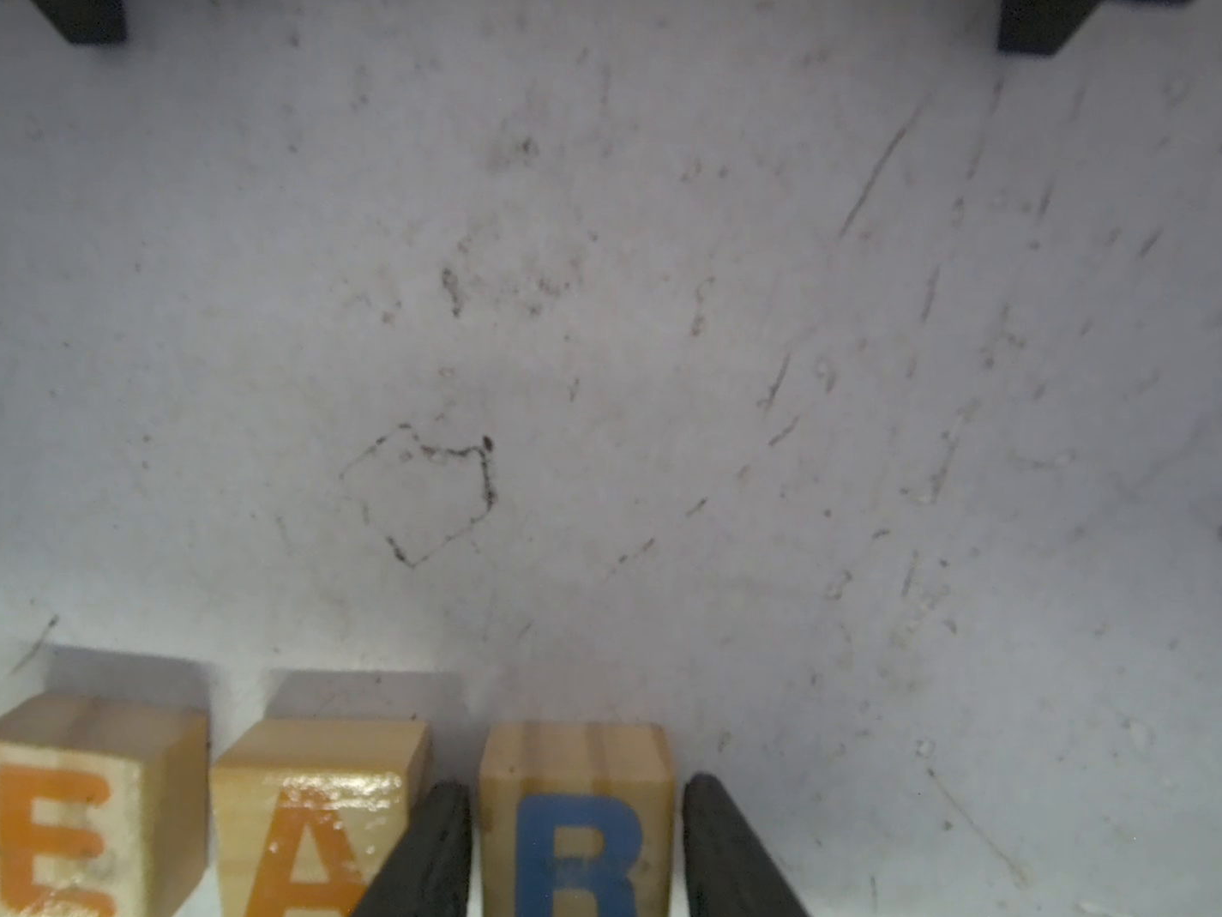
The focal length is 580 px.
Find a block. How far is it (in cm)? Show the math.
Position in the image: (572, 781)
Opposite edges: (482, 841), (671, 844)
Apparent size = √((671 - 482)² + (844 - 841)²) = 189 px
Real size ≈ 2.9 cm
Depth = focal length · real size / apparent size = 580 · 2.9 / 189 = 8.9 cm
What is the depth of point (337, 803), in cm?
8.8
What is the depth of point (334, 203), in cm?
9.0
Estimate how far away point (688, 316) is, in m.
0.09
